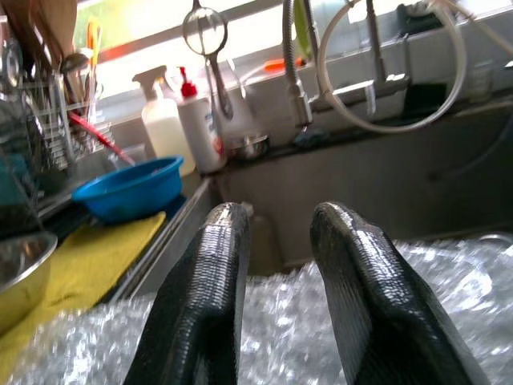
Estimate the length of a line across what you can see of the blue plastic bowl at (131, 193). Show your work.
Actual span ≈ 13.4 cm
Opposite edges: (87, 207), (180, 178)
Span in pixels = sqrt((180 - 87)^2 + (207 - 178)^2) = 97 px
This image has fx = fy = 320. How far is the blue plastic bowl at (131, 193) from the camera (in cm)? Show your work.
Distance = focal length * actual span / span in pixels = 320 * 13.4 / 97 = 44.2 cm
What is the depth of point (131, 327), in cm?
18.7
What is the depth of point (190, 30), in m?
0.576
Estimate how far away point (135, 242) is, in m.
0.381
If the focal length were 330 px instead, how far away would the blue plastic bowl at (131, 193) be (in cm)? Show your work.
Distance = focal length * actual span / span in pixels = 330 * 13.4 / 97 = 45.6 cm
